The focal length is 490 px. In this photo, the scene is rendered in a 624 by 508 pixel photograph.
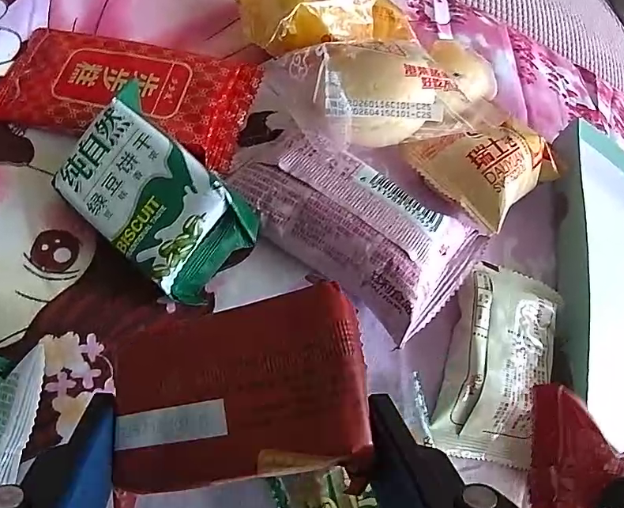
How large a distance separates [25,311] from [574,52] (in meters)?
0.509

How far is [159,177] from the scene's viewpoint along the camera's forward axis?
158mm

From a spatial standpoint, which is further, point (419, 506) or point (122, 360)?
point (122, 360)

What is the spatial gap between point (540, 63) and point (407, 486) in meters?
0.386

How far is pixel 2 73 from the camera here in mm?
187

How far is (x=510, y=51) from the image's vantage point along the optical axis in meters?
0.345

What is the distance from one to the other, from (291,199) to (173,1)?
156 millimetres

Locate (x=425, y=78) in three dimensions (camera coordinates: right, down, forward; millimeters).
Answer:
(49, -73, 193)

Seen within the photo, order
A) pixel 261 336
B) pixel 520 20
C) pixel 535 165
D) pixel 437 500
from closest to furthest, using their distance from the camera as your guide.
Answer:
pixel 437 500, pixel 261 336, pixel 535 165, pixel 520 20

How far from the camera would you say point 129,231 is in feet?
0.519

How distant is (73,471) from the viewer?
0.078 metres

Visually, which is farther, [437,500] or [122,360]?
[122,360]

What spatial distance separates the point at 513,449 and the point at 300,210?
139 millimetres

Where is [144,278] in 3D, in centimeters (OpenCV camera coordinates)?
(-6.3, 0.9, 17.5)

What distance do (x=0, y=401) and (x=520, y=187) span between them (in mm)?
237

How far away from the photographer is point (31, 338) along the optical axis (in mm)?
150

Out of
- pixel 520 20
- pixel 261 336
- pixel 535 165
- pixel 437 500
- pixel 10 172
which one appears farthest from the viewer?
pixel 520 20

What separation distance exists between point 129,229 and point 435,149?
144 mm

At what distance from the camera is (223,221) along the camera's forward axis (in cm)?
16.7

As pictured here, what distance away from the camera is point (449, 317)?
21.0 centimetres

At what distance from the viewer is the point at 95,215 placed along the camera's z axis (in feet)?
0.522

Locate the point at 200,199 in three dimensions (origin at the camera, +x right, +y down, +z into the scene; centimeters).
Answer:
(-3.7, -1.8, 15.7)

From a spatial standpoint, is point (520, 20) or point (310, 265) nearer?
point (310, 265)
